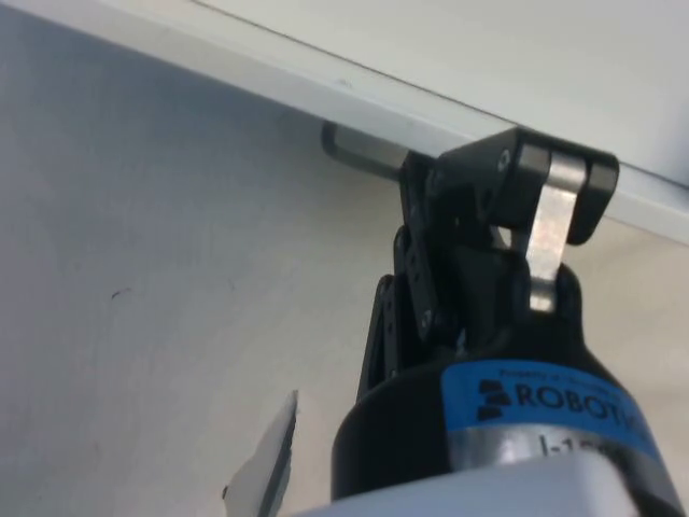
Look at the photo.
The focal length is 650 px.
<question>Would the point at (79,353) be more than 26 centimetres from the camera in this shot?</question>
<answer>yes</answer>
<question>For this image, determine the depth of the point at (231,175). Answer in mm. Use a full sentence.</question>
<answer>In this image, the depth of the point at (231,175) is roughly 471 millimetres.</answer>
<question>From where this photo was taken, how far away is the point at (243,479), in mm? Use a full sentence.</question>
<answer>The point at (243,479) sits 535 millimetres from the camera.</answer>
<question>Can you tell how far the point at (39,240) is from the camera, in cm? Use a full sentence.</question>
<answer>The distance from the camera to the point at (39,240) is 46.5 centimetres.</answer>
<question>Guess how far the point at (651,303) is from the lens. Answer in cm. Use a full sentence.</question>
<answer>Seen from the camera, the point at (651,303) lies at a depth of 54.4 centimetres.</answer>
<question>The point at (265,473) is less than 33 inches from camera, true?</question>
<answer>yes</answer>
